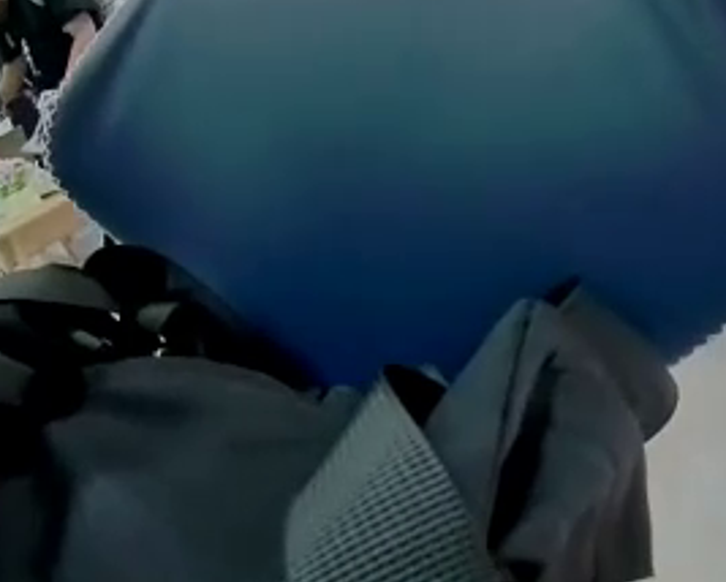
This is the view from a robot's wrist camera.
The surface at (692, 550) is how far from the camera (cm)?
48.4
Check whether the distance from the camera to the surface at (156, 126) is below 10 cm. Answer yes or no.
No
Is the surface at (101, 167) in excess of 17 cm from the lens? Answer yes or no.
Yes
How far off is the surface at (208, 186) from whoever took this picture (cm)?
24.3
